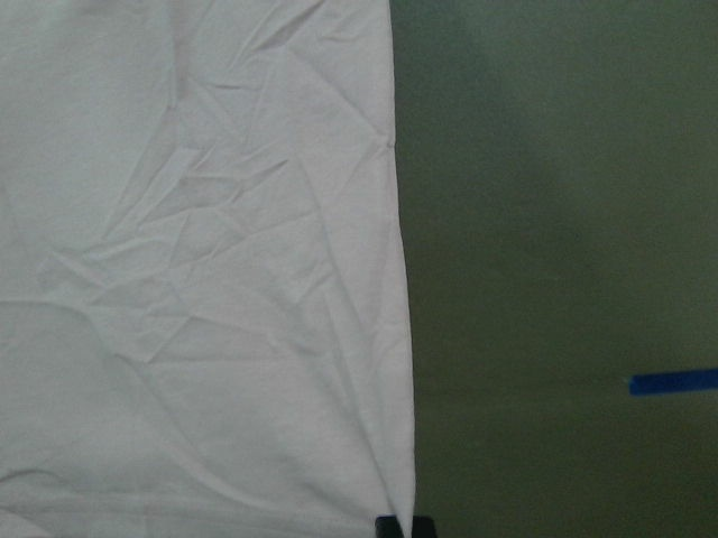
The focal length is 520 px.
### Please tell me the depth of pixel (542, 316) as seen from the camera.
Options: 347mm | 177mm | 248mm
248mm

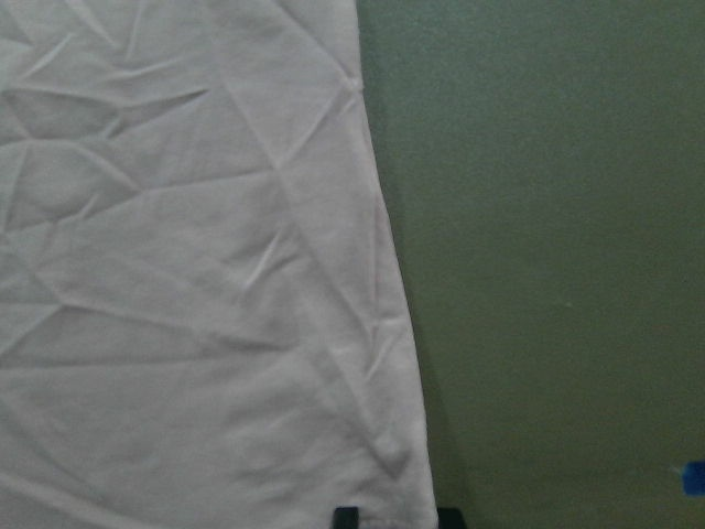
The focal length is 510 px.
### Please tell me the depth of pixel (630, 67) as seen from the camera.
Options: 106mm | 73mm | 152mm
152mm

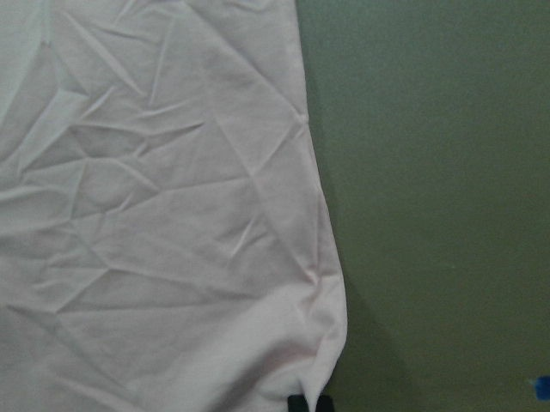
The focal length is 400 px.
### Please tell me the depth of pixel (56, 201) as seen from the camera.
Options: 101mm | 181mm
181mm

